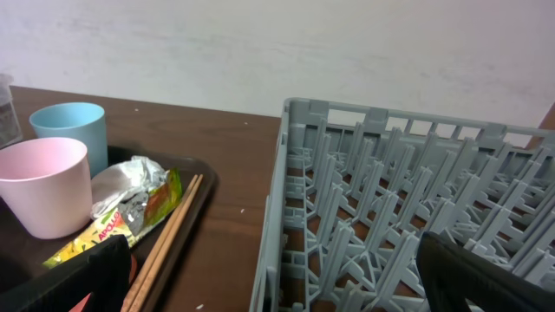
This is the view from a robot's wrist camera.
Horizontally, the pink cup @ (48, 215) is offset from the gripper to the left.
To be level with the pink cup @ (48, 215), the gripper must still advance 5 inches.
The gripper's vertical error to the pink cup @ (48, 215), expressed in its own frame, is 3 inches down.
